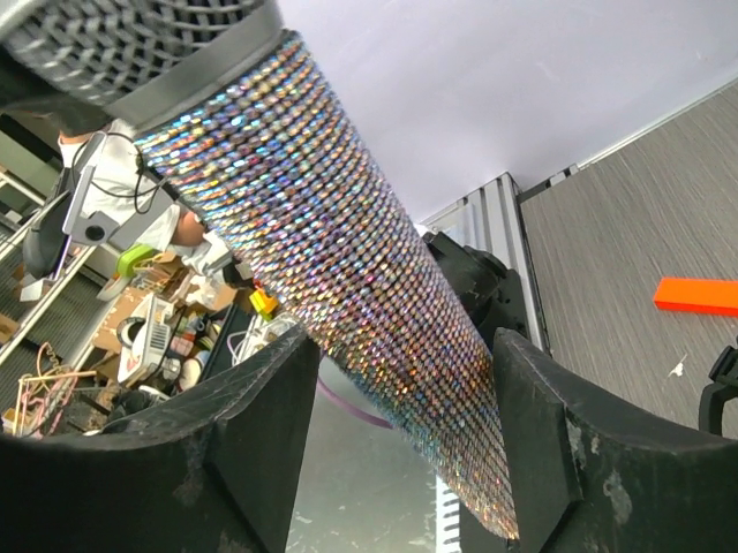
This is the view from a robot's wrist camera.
What's the depth of the glittery handle near (360, 266) in this frame?
A) 61 millimetres
B) 106 millimetres
B
Estimate the distance between the camera and pixel (50, 107).
A) 95 millimetres
B) 136 millimetres
A
Please determine whether pixel (273, 407) is closer to the camera than pixel (118, 361).
A) Yes
B) No
A
Which is farther away in this picture, pixel (633, 61) or pixel (115, 317)?
A) pixel (633, 61)
B) pixel (115, 317)
B
